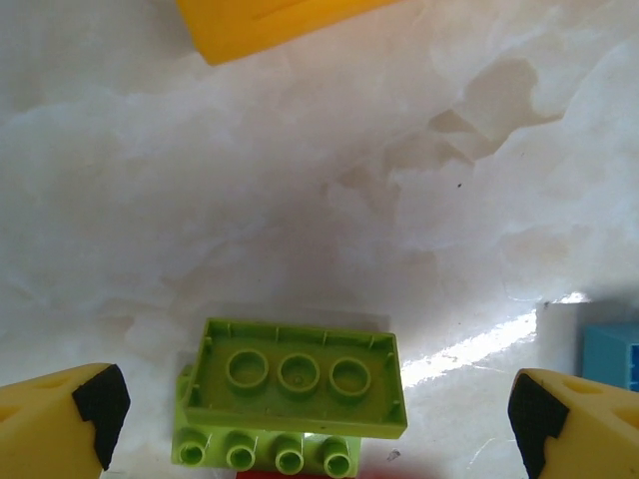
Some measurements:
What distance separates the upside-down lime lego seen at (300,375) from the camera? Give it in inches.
4.9 inches

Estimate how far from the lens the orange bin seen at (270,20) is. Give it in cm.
9.6 centimeters

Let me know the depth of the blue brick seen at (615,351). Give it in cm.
12.5 centimeters

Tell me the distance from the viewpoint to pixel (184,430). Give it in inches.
5.1 inches

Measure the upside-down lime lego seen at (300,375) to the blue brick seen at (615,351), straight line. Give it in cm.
10.1 centimeters

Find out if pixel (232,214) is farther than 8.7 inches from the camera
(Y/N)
N

